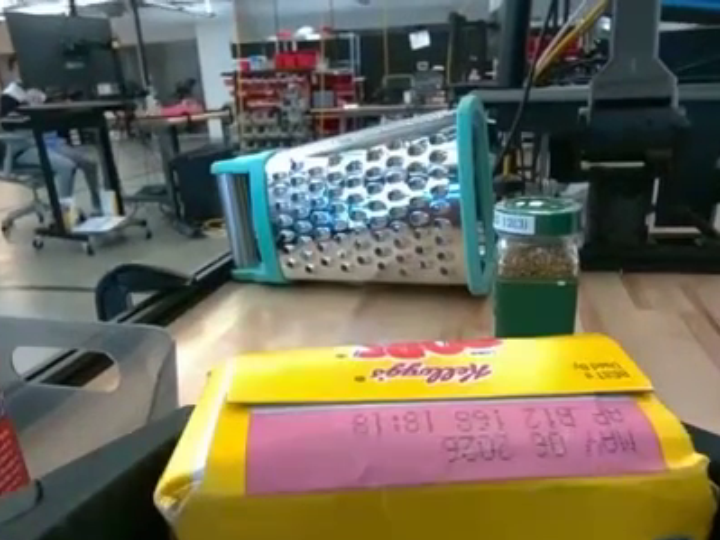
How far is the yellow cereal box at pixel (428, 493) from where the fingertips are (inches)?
approx. 1.5 in

